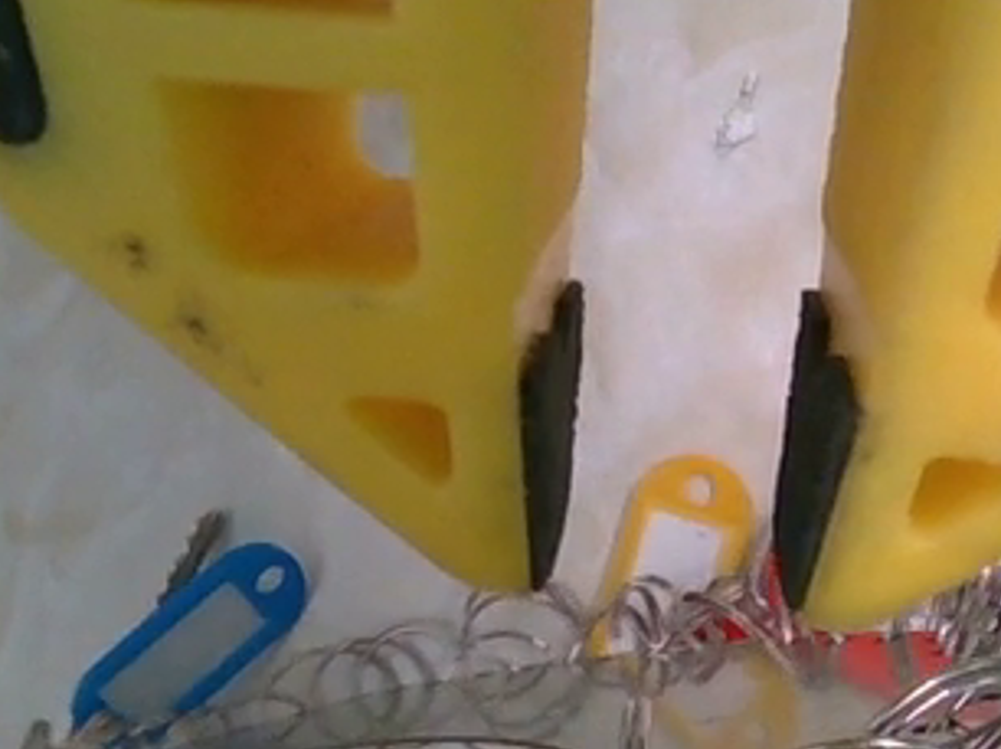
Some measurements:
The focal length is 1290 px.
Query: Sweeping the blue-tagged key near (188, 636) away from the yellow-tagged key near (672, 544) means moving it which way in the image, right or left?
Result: left
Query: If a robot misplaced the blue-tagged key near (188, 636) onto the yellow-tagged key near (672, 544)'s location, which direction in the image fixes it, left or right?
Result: left
